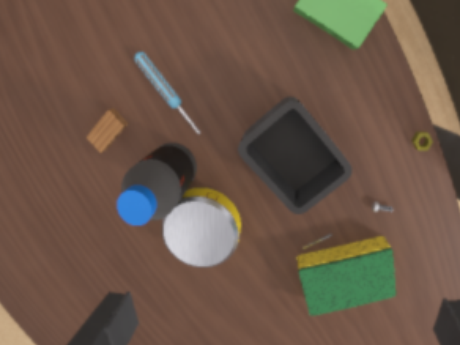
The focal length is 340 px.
- Give the distance from the end effector fingertips to the screwdriver at (161, 84).
A. 0.484 metres
B. 0.286 metres
- B. 0.286 metres
- Give the distance from the end effector fingertips to the sponge at (347, 276).
A. 0.504 metres
B. 0.282 metres
C. 0.899 metres
D. 0.158 metres
- B. 0.282 metres
- Give the distance from the end effector fingertips to the can.
A. 0.257 metres
B. 0.183 metres
C. 0.360 metres
D. 0.130 metres
- A. 0.257 metres
